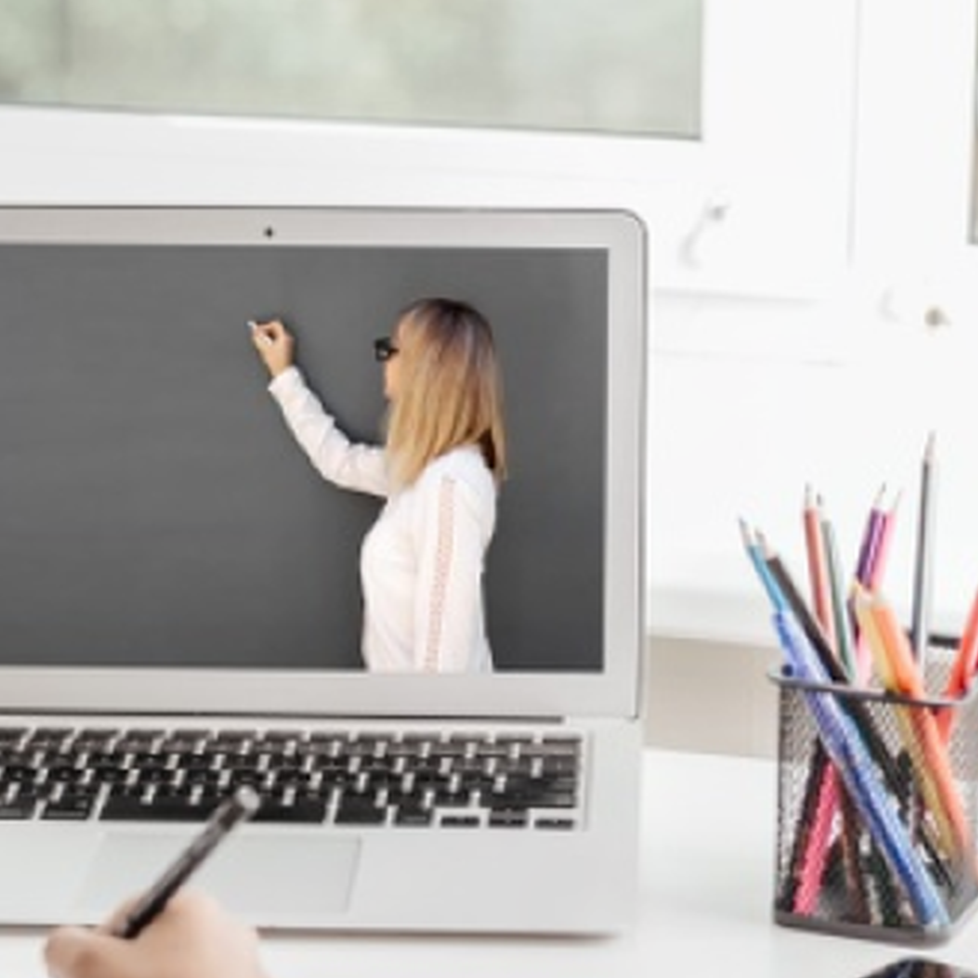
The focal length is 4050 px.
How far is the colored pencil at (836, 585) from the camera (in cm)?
162.7
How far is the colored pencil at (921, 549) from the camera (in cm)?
163.1
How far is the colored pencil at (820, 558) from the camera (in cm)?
162.9
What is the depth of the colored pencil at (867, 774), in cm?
157.7
